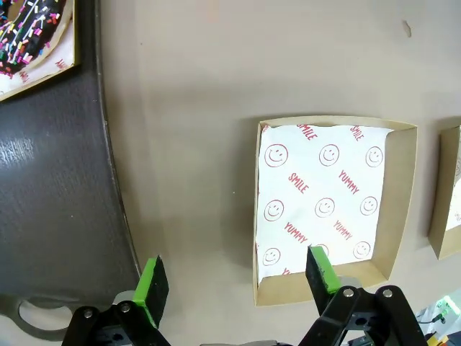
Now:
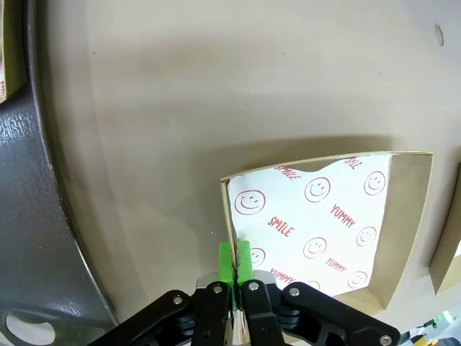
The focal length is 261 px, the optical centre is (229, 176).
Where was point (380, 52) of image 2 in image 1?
[359, 45]
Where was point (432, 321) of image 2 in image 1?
[440, 316]
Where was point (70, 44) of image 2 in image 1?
[121, 37]
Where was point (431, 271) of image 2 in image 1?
[431, 239]
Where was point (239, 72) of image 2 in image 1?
[255, 61]
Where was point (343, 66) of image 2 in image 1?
[331, 56]
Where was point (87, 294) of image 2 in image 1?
[114, 267]
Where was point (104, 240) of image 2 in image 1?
[138, 205]
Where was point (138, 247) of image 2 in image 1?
[169, 211]
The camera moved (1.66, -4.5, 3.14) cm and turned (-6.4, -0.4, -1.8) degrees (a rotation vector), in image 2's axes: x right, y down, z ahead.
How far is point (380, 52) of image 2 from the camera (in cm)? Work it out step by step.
Same point in image 1: (359, 45)
Lens distortion: too large to triangulate
Estimated depth ≈ 12.9 cm
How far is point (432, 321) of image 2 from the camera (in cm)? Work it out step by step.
Same point in image 1: (440, 316)
Lens distortion: too large to triangulate
Estimated depth ≈ 44.4 cm
